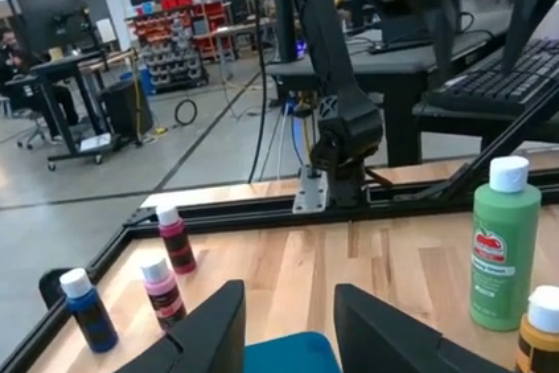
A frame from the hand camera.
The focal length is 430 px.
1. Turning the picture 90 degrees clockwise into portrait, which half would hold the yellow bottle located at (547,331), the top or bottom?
Bottom.
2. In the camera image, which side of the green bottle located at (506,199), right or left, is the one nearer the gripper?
Left.
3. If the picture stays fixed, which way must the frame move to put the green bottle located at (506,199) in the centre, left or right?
Right.
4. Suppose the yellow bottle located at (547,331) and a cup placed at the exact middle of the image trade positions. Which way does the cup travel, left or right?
Right.
